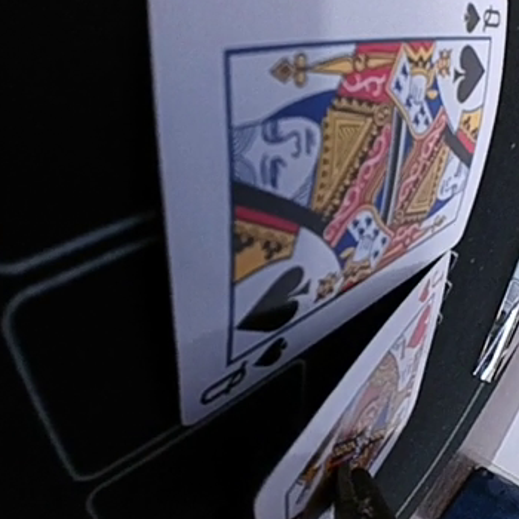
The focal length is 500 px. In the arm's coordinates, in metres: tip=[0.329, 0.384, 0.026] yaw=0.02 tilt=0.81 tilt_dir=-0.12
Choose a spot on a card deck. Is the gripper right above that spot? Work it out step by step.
Card deck: pixel (328, 91)
Where the gripper would land: (302, 489)
Offset right in the picture: about 0.011 m
Offset up in the picture: about 0.076 m
Picture right, in the arm's axes = (cos(yaw), sin(yaw)) = (cos(0.02), sin(0.02)) = (1.000, 0.020)
Picture up, in the arm's axes = (-sin(yaw), cos(yaw)) = (-0.020, 1.000)
Move = offset right * picture right + offset up * picture up = 0.011 * (1.000, 0.020) + 0.076 * (-0.020, 1.000) = (0.009, 0.076) m
Target = tip + move = (0.329, 0.384) + (0.009, 0.076) = (0.338, 0.460) m
Length of the move = sqrt(0.009^2 + 0.076^2) = 0.077 m
Lined up (within 0.02 m)? 0.077 >= 0.02, so no
